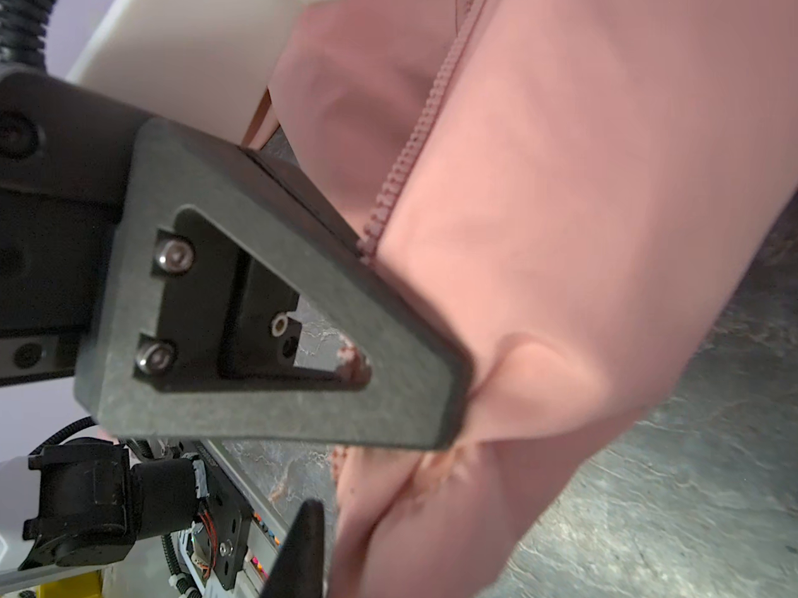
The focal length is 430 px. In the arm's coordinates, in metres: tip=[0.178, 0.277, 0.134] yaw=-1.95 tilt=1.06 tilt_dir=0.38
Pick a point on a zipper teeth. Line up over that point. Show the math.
Zipper teeth: at (372, 245)
Going straight down, the gripper lands at: (584, 458)
Error right in the image ≈ 0.024 m (measured parallel to the ground, though from here the point appears left of the landing spot)
Error up in the image ≈ 0.053 m
Image right, in the arm's axes = (cos(yaw), sin(yaw)) = (cos(-1.95), sin(-1.95)) = (-0.370, -0.929)
Image up, in the arm's axes = (-sin(yaw), cos(yaw)) = (0.929, -0.370)
Move = error right * image right + error up * image up = 0.024 * (-0.370, -0.929) + 0.053 * (0.929, -0.370) = (0.040, -0.042) m
Goal = tip + move = (0.178, 0.277) + (0.040, -0.042) = (0.218, 0.235) m
Length of the move = sqrt(0.040^2 + (-0.042)^2) = 0.058 m
Lined up before the move (within 0.02 m)? 0.058 >= 0.02, so no
